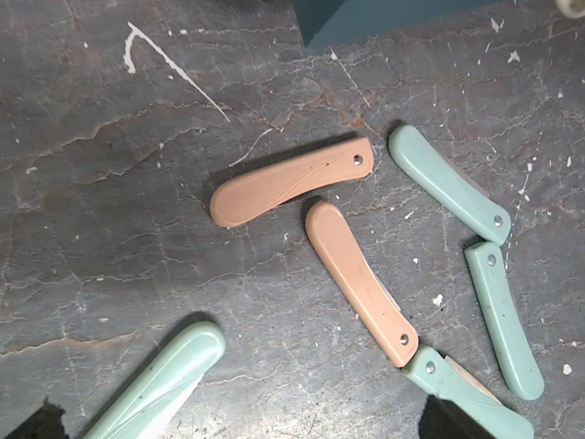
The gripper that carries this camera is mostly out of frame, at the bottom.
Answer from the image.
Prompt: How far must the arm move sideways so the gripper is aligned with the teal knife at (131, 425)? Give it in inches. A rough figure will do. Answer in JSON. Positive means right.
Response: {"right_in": -2}

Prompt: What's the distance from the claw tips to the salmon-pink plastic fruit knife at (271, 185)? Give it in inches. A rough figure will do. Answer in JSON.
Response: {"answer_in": 5}

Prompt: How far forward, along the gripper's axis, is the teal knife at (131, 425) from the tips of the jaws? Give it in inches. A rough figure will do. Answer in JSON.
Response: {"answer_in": 2}

